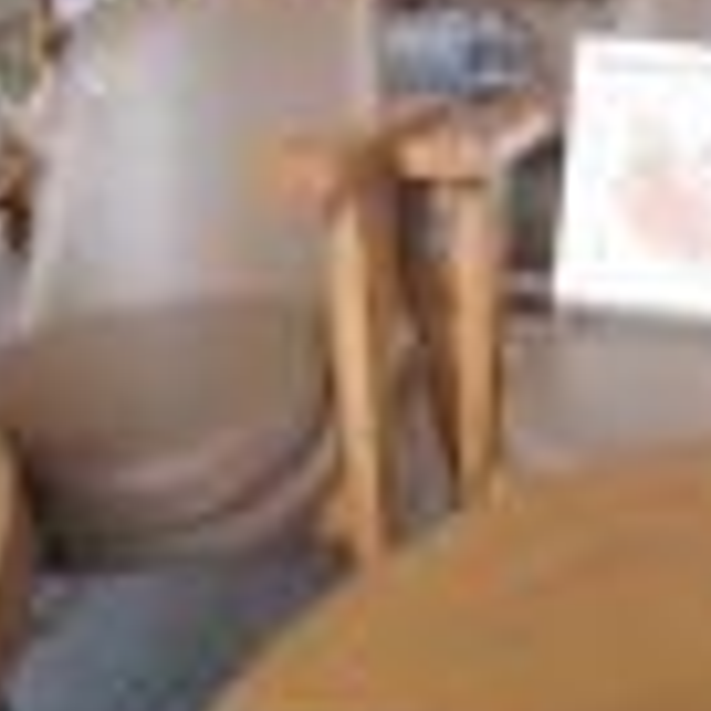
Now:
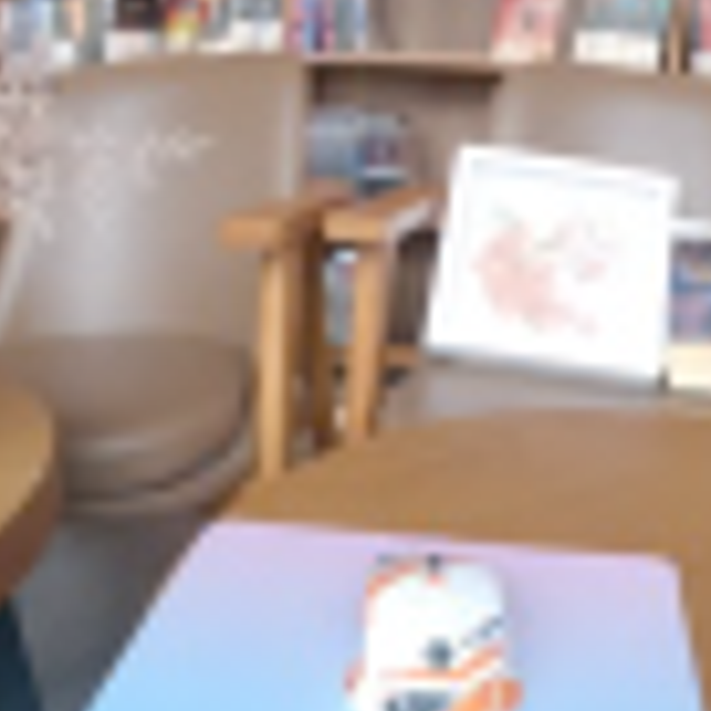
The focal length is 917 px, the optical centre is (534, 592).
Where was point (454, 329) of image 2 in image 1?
[592, 276]
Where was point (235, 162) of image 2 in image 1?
[300, 85]
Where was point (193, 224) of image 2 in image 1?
[254, 162]
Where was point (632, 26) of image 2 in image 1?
out of view
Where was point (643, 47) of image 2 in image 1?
out of view
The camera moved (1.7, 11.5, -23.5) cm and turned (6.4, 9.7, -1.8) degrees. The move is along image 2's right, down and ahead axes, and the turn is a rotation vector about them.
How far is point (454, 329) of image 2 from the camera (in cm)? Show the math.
In image 1: (592, 276)
Lens distortion: too large to triangulate
Estimated depth ≈ 107.3 cm
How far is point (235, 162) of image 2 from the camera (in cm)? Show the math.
In image 1: (300, 85)
Lens distortion: too large to triangulate
Estimated depth ≈ 111.3 cm
